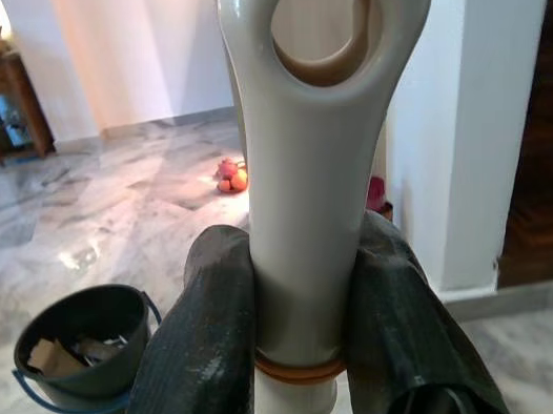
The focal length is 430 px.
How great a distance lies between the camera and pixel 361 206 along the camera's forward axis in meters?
0.076

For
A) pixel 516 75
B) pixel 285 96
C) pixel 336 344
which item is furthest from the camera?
pixel 516 75

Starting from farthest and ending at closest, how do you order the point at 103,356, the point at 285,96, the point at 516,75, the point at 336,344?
the point at 103,356 > the point at 516,75 > the point at 336,344 > the point at 285,96

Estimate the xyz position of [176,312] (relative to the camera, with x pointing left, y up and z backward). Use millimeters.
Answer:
(16, -17, -68)

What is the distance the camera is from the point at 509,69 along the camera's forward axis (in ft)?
2.716

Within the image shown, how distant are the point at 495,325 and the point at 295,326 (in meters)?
1.167

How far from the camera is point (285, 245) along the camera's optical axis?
0.073 m

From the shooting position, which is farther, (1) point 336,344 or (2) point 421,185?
(2) point 421,185

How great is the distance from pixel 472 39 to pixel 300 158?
2.873 feet

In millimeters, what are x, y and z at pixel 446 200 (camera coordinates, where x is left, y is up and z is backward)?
(-371, 14, -949)

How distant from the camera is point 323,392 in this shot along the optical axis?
0.096m

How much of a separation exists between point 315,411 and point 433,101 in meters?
0.945

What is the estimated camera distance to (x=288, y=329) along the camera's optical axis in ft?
0.267

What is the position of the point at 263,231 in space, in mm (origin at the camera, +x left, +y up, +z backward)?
(2, -4, -75)

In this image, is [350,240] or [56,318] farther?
[56,318]

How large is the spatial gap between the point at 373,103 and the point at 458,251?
1019 mm

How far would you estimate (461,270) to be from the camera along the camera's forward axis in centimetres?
102.3

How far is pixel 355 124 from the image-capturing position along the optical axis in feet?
0.211

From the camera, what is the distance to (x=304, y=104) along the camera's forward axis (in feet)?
0.201

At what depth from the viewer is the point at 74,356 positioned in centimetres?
96.4

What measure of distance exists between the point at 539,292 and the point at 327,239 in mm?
1198

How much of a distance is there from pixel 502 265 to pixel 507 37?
0.509m
